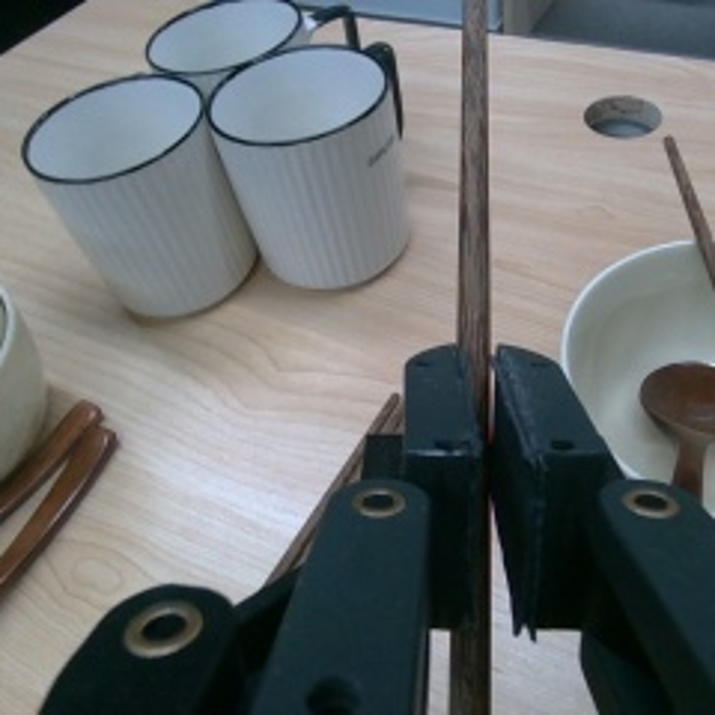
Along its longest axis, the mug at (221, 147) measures 12 cm.
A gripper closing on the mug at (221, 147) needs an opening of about 8 cm.
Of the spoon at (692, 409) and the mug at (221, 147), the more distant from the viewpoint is the mug.
